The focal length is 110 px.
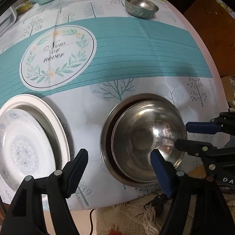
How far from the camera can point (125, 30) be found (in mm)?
231

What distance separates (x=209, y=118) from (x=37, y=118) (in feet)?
1.42

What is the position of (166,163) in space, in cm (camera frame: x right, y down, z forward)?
(4.3, 4.0, 8.4)

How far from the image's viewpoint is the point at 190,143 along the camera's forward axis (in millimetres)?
112

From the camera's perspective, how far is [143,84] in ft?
0.73

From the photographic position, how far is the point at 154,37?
245 mm

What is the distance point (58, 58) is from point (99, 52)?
91 millimetres

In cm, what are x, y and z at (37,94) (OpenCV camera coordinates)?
(-16.2, -4.9, 18.2)

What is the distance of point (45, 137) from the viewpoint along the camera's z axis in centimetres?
15.5

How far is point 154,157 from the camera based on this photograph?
10.1 cm

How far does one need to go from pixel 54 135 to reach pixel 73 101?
0.228 ft

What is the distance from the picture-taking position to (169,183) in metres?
0.06

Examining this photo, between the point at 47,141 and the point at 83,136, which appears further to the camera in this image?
the point at 83,136

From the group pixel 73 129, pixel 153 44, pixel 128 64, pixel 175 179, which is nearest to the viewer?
pixel 175 179

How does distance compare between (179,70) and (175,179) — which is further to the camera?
(179,70)

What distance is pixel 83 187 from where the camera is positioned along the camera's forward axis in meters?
0.18

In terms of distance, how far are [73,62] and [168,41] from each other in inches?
10.76

